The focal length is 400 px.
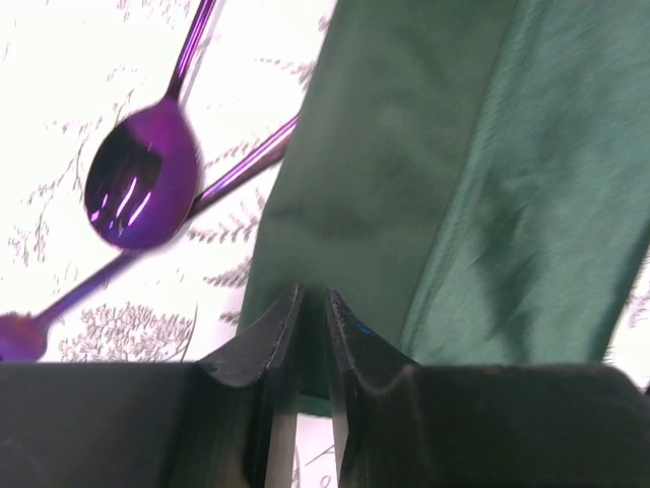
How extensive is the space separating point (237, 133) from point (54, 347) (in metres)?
0.117

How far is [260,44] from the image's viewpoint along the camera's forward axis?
149 mm

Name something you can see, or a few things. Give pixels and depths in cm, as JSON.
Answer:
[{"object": "purple spoon", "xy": [142, 188], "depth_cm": 14.0}]

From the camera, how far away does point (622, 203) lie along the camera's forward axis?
0.173m

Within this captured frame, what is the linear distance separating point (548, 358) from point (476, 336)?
37 millimetres

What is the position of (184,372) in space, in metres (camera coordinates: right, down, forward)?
(-0.011, 0.011, 0.034)

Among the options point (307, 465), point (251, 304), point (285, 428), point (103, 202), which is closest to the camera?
point (285, 428)

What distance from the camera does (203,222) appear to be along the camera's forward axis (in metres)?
0.160

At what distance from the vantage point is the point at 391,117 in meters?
0.156

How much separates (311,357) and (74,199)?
112 millimetres

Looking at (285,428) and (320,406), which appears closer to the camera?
(285,428)

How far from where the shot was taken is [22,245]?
0.156 metres

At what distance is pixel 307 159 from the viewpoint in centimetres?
15.6

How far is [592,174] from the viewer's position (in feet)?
0.556

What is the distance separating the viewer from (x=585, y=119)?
164mm

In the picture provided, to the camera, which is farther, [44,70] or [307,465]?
[307,465]

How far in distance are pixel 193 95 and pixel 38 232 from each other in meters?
0.082

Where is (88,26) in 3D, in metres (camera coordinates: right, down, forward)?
(-0.083, -0.080, 0.143)
